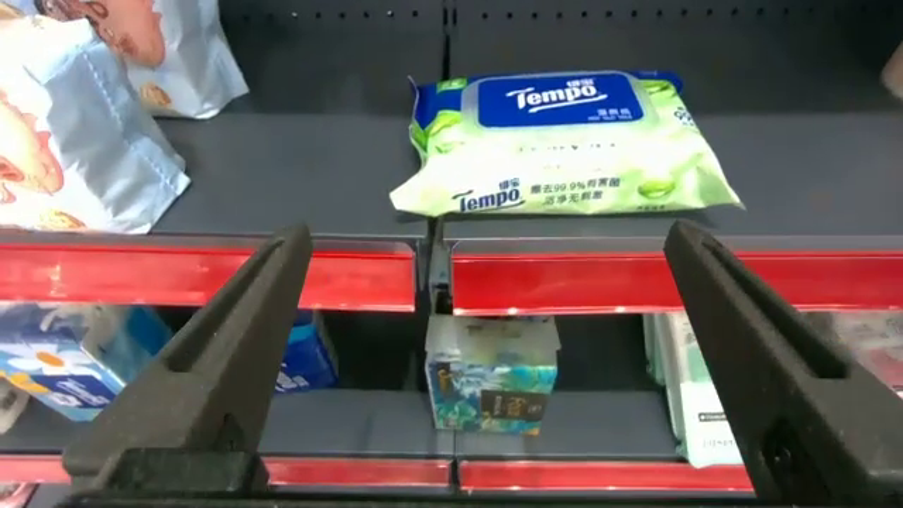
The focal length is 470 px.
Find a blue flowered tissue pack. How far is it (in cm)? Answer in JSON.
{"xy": [490, 354], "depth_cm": 47.3}
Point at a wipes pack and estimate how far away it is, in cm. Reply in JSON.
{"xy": [566, 141], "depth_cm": 27.0}
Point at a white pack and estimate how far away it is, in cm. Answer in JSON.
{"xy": [92, 177], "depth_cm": 25.0}
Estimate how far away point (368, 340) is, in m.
0.712
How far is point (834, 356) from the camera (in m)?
0.077
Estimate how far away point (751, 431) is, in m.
0.086
